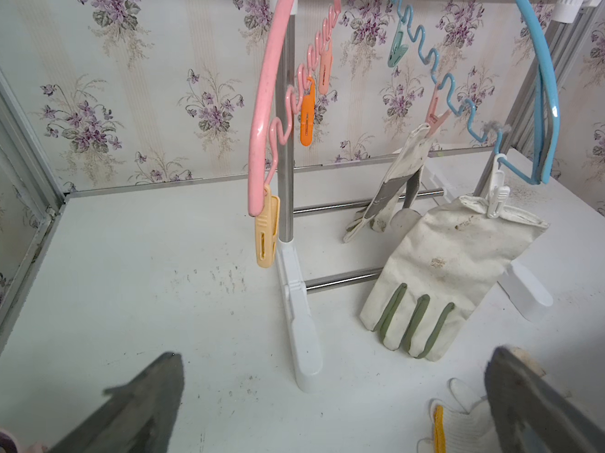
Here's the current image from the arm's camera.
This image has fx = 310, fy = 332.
| side offset from the gripper to the white clip @ x=498, y=191 | right by 18 cm |
| camera depth of the pink clip @ x=437, y=121 | 44 cm |
| hand lateral shift for the off-white canvas glove @ x=452, y=256 | right by 16 cm |
| the pink clip @ x=437, y=121 horizontal offset from tool tip | right by 15 cm |
| the off-white canvas glove @ x=452, y=256 z-depth | 41 cm |
| the white clip @ x=498, y=191 distance along gripper axis | 25 cm |
